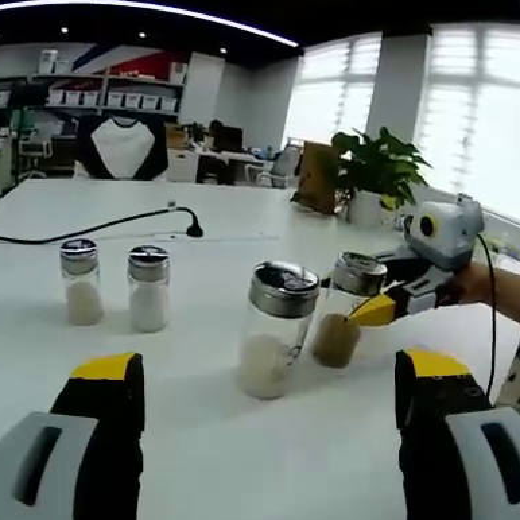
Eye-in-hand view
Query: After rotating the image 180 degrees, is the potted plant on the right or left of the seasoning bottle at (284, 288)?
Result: Left
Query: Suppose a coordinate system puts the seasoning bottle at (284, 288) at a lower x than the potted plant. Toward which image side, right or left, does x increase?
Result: Right
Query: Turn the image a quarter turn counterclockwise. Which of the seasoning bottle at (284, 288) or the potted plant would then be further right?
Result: The seasoning bottle
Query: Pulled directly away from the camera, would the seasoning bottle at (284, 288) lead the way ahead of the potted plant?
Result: No
